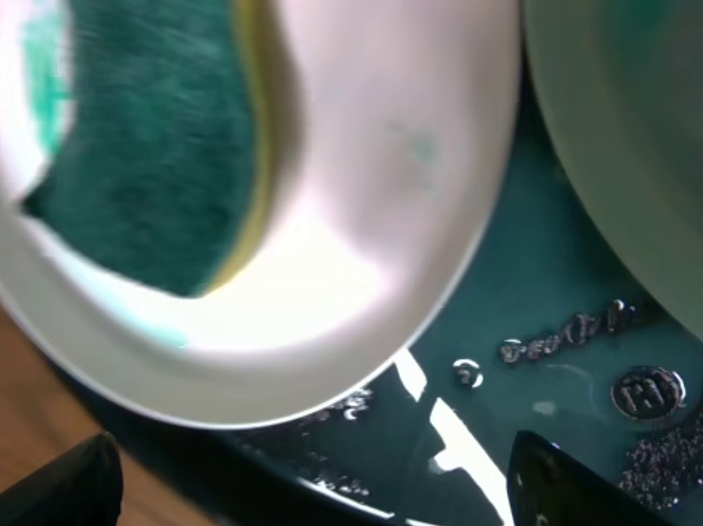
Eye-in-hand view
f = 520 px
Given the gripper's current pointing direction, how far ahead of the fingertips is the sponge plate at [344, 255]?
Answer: 62 mm
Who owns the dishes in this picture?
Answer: I can't tell from the photo who owns them.
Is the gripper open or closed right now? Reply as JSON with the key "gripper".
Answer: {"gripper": "open"}
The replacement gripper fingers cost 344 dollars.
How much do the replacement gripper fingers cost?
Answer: 344 dollars
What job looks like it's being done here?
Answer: It looks like dishes are being washed or wiped.
